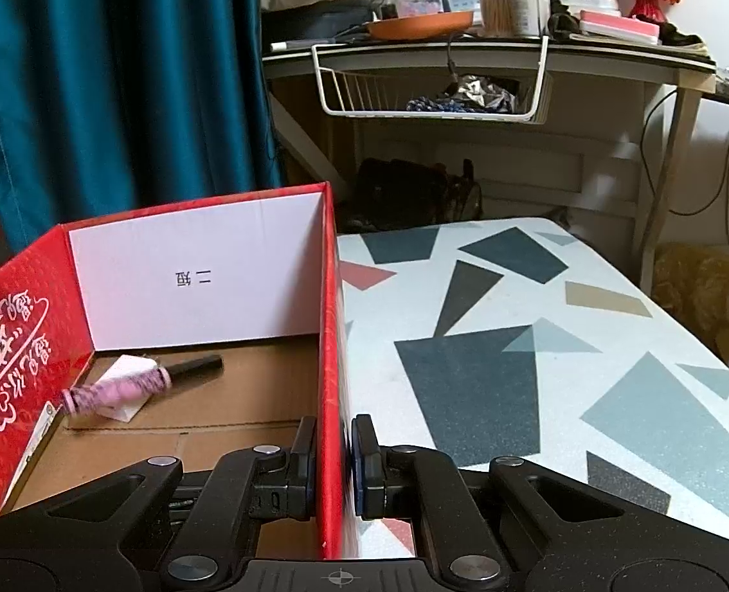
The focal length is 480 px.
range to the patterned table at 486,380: 32.7 centimetres
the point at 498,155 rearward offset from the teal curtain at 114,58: 60.7 centimetres
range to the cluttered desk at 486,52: 57.3 centimetres
